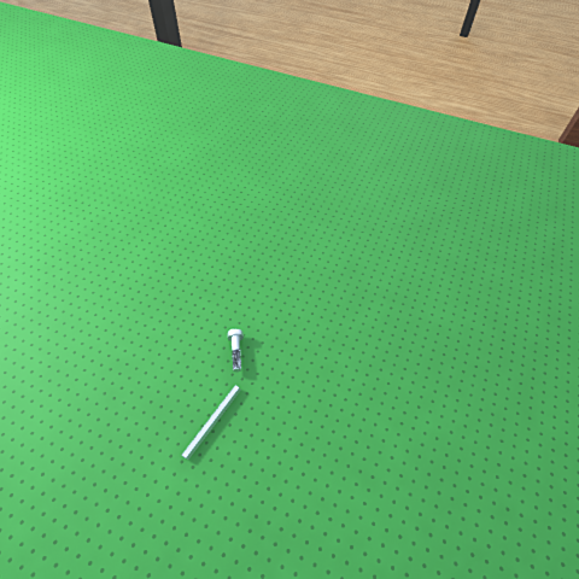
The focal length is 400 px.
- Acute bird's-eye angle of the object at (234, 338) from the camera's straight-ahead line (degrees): 9°
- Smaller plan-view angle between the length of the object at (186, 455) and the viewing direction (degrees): 31°
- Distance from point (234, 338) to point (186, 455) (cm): 11.0 cm
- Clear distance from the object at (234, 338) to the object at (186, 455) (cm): 1.3 cm
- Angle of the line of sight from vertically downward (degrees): 37°
